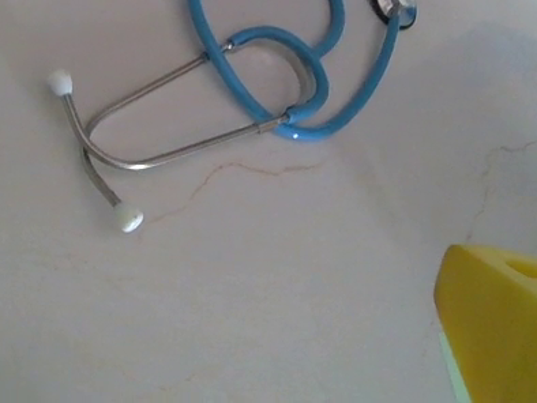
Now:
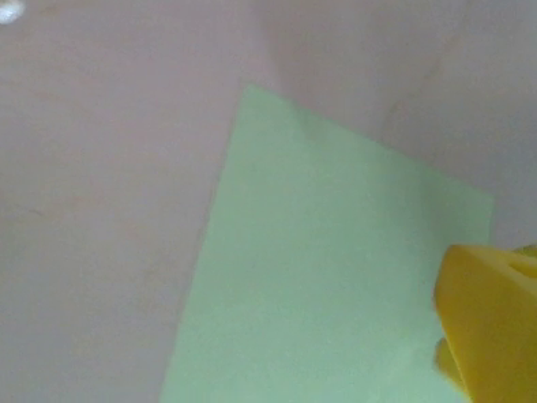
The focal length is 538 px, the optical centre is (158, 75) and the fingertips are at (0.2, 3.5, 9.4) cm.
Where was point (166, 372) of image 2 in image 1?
out of view
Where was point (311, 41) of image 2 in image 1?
[355, 223]
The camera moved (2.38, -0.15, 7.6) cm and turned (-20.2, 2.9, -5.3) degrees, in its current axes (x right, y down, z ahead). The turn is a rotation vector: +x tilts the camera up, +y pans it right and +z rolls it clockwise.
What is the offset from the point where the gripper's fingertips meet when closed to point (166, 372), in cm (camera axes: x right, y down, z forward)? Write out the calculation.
In image 1: out of view, so can't triangulate
Depth ≈ 20.9 cm
Right of the camera ≈ 0.3 cm
Down from the camera ≈ 11.7 cm
From the fingertips = (right, down, depth) − fingertips = (0.3, 11.7, 20.9) − (0.2, 3.5, 9.4) = (0.1, 8.2, 11.5) cm
Between the fingers? no
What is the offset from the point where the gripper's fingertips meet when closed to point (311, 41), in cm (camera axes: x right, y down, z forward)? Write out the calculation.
In image 1: (355, 223)
Lens distortion: small
Corrected for the turn = (355, 223) rotated by (20.2, -2.9, 5.3) degrees = (313, 44)
Parallax in y = 44 − 41 = 3 px, too small to triangulate
Depth ≈ 26.1 cm
Right of the camera = (x − centre x) × depth / focal length = (311 − 158) × 26.1 / 538 = 7.4 cm
Down from the camera = (y − centre y) × depth / focal length = (41 − 75) × 26.1 / 538 = -1.6 cm
From the fingertips = (right, down, depth) − fingertips = (7.4, -1.6, 26.1) − (0.2, 3.5, 9.4) = (7.2, -5.1, 16.7) cm
Between the fingers? no
